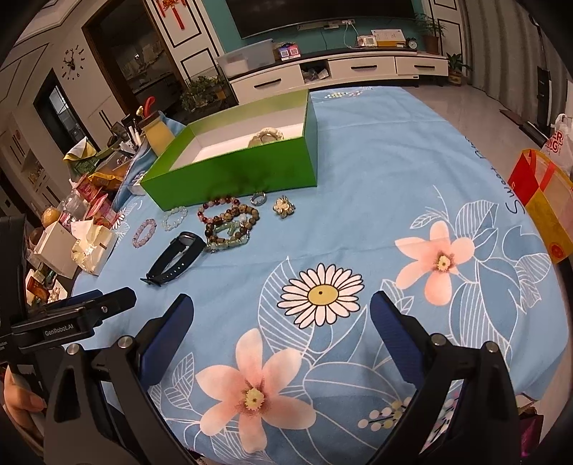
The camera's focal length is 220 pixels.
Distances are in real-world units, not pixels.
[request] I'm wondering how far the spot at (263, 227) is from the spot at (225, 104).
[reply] approximately 192.3 centimetres
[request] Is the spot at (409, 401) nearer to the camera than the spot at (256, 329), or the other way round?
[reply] the spot at (409, 401)
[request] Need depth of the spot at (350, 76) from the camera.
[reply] approximately 144.5 centimetres
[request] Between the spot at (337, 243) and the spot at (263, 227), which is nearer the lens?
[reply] the spot at (337, 243)
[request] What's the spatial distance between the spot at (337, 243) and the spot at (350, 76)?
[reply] approximately 187.6 centimetres
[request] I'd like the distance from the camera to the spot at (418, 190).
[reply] approximately 22.4 centimetres
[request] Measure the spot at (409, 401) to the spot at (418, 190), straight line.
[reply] approximately 22.2 centimetres
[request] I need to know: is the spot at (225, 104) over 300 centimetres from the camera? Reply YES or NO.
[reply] NO
